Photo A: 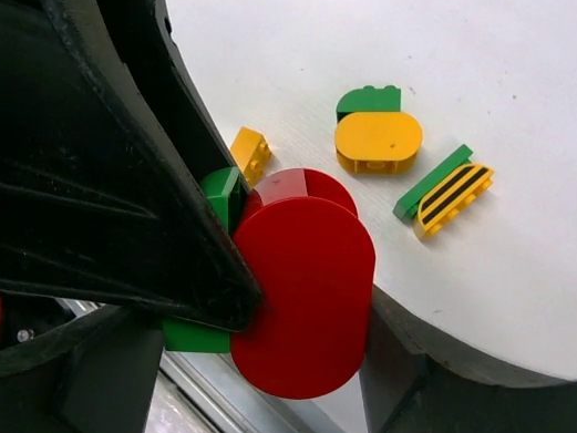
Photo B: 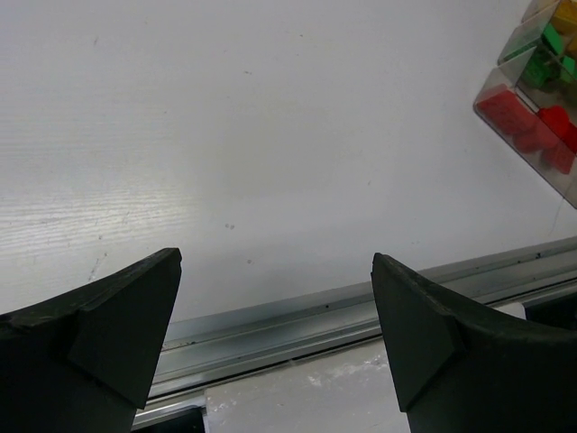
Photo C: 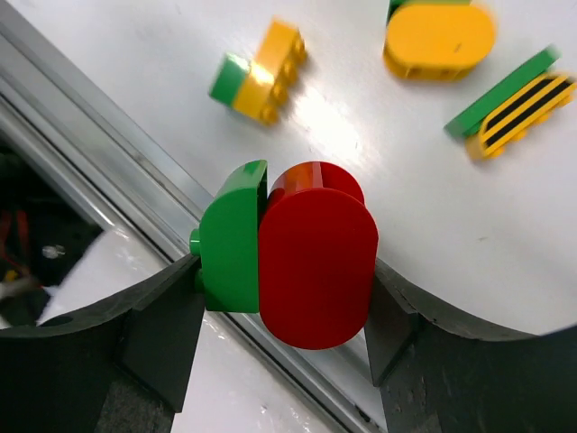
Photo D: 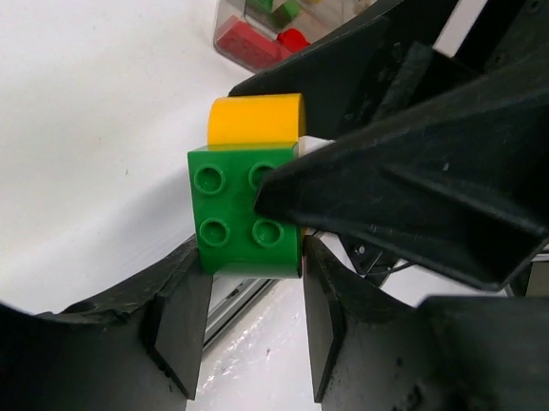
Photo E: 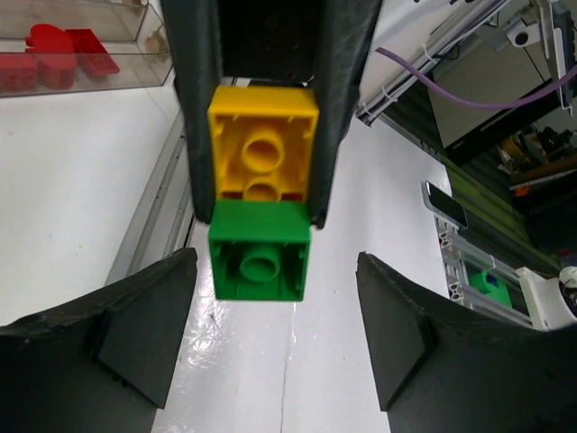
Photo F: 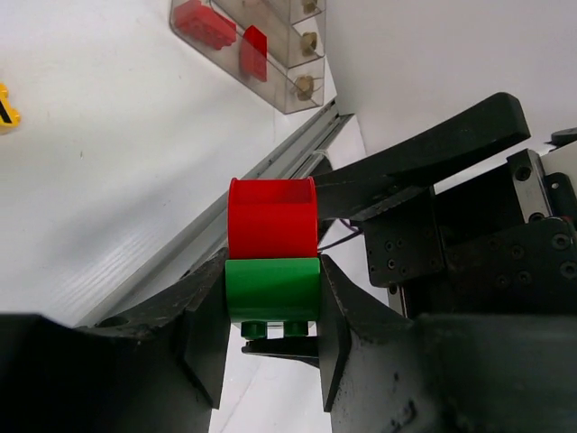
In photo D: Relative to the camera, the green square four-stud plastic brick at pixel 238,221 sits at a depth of 11.8 cm.
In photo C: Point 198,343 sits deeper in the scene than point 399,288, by 17.7 cm.
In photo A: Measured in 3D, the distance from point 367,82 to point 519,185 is 14.5 cm.
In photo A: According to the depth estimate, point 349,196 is 13.7 cm from the camera.
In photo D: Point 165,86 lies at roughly 36.2 cm from the camera.
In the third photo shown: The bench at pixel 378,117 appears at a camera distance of 24.9 cm.
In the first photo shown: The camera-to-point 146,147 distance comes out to 9.2 cm.
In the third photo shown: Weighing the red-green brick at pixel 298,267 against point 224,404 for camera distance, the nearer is the red-green brick at pixel 298,267.
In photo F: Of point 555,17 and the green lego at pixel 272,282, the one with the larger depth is point 555,17.
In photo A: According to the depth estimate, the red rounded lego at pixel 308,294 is 11.4 cm from the camera.
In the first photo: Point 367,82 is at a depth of 36.8 cm.
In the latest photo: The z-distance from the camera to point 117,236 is 30.8 cm.
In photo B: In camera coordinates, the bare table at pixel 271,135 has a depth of 36.8 cm.
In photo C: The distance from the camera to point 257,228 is 10.5 cm.
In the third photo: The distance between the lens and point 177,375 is 10.9 cm.
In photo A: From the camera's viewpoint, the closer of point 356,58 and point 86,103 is point 86,103.
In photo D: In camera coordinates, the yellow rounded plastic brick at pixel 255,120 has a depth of 11.9 cm.
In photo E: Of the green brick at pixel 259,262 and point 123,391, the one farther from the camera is the green brick at pixel 259,262.
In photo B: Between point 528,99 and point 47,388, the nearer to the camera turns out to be point 47,388.
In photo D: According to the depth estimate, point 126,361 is 6.1 cm from the camera.
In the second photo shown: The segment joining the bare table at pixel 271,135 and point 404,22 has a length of 22.4 cm.
